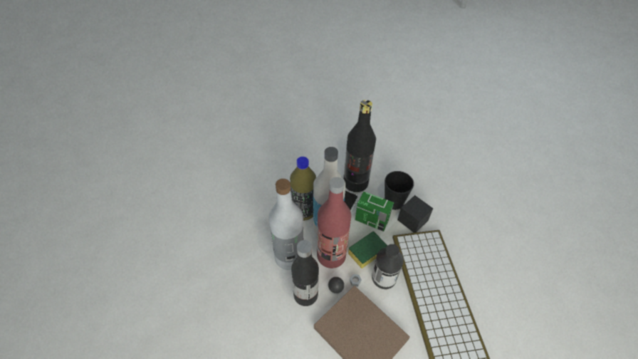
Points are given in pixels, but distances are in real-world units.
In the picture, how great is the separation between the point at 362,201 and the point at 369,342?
0.345 m

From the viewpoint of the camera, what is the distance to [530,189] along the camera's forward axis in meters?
1.197

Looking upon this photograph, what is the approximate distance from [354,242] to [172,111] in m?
0.784

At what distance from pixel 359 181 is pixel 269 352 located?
0.502m

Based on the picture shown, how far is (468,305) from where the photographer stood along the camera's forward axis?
37.74 inches

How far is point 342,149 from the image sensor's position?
1289 mm

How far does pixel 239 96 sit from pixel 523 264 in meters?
1.040

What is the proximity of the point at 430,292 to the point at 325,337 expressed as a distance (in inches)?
10.89

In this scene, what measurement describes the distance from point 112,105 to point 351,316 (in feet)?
3.576

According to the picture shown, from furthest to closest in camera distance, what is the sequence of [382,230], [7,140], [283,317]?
[7,140] > [382,230] > [283,317]

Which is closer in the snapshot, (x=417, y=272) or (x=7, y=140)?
(x=417, y=272)

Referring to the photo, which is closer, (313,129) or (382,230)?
(382,230)

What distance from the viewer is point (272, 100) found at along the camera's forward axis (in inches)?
56.57

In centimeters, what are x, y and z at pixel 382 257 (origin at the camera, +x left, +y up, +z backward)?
(-14.4, -17.8, -92.5)

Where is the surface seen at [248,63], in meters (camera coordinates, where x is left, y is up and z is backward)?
(0.272, 0.451, -1.573)

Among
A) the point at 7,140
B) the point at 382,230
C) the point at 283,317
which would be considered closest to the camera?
the point at 283,317

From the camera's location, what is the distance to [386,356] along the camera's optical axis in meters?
0.871

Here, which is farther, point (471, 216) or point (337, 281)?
point (471, 216)

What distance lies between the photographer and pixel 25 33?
5.514 ft

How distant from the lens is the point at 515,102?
56.85 inches

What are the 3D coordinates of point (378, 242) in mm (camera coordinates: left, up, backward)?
(-153, -162, -1042)

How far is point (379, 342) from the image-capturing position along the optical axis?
88.9 centimetres

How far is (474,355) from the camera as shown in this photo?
885 millimetres
